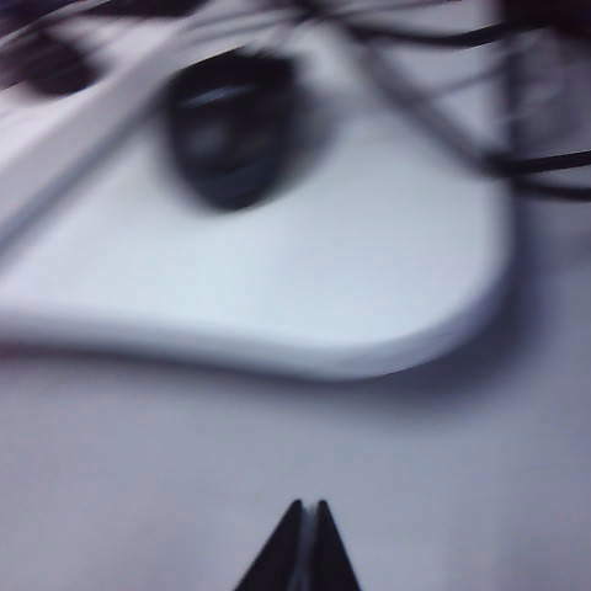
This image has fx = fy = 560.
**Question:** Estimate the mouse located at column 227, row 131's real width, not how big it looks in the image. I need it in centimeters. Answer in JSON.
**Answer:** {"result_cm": 5.8}

